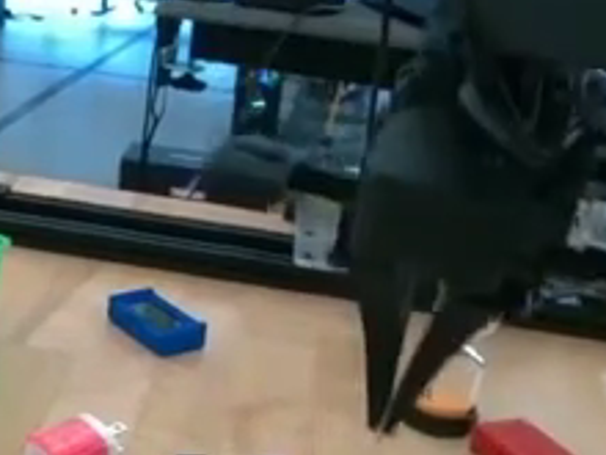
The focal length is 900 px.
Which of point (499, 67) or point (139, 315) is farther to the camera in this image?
point (139, 315)

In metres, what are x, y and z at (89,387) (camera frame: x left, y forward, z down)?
(0.120, 0.483, 0.089)

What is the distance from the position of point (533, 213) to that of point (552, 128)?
3.3cm

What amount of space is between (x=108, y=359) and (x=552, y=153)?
0.309 meters

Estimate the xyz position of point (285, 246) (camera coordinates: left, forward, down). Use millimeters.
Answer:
(17, 704, 16)

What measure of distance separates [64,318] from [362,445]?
0.680ft

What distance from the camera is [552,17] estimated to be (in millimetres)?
235

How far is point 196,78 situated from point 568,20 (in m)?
0.979

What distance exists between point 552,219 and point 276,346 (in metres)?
0.310

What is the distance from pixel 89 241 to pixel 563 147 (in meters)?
0.438

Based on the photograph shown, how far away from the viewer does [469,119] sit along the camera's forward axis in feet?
0.989

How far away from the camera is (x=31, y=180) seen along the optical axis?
776 millimetres

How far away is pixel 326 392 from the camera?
527 millimetres

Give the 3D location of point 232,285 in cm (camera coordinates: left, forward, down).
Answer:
(5.3, 65.4, 4.3)

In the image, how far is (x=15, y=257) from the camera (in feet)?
2.084

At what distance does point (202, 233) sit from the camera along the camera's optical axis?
710 mm

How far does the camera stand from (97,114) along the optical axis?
4082 millimetres

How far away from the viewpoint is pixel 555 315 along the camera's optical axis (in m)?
0.672

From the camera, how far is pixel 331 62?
1052 mm
